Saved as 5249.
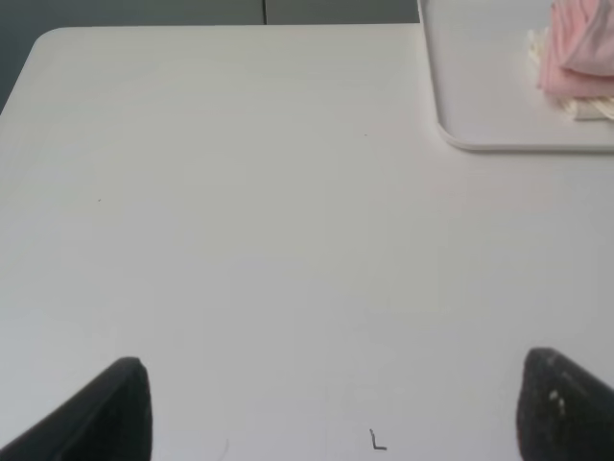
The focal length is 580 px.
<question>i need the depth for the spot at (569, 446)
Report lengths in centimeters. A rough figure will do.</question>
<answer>About 9cm.</answer>
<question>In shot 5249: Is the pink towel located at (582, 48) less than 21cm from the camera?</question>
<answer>No.</answer>
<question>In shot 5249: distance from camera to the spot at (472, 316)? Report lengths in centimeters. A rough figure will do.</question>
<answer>About 41cm.</answer>
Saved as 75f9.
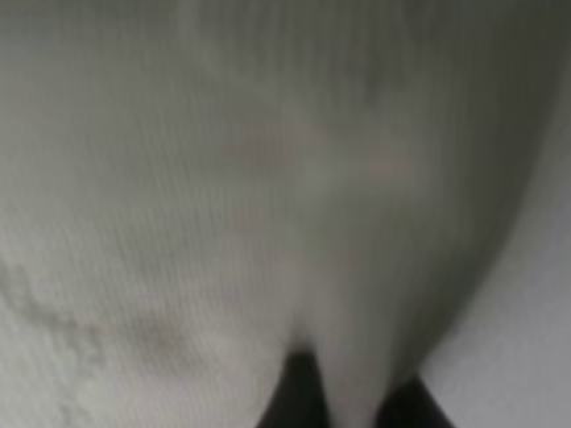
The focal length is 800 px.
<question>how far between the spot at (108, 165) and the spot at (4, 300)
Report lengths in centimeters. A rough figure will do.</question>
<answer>About 3cm.</answer>
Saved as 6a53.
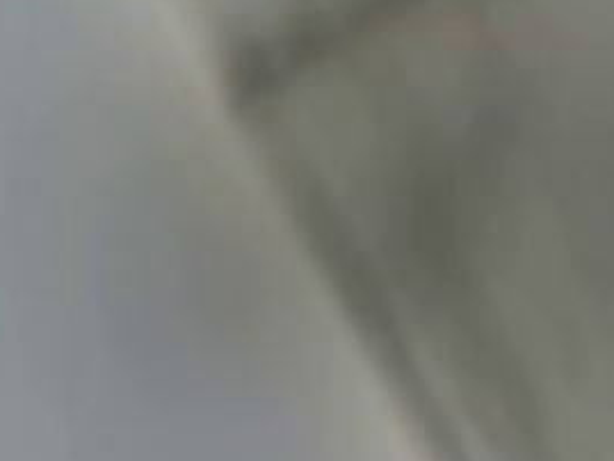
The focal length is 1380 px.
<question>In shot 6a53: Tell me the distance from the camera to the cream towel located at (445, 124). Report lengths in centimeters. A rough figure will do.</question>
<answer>About 18cm.</answer>
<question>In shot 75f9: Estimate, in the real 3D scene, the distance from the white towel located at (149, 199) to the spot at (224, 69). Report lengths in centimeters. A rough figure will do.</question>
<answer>About 2cm.</answer>
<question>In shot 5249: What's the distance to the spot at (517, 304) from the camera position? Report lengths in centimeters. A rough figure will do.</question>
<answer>About 42cm.</answer>
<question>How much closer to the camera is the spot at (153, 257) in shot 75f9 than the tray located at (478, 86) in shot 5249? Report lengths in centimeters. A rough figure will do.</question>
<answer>46cm.</answer>
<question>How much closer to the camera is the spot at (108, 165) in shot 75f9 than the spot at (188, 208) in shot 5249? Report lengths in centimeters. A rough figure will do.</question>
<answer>36cm.</answer>
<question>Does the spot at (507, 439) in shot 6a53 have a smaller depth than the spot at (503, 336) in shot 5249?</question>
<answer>Yes.</answer>
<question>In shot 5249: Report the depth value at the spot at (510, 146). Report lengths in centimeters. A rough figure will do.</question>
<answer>About 52cm.</answer>
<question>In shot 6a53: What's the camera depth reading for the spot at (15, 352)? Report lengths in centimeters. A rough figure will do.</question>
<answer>About 17cm.</answer>
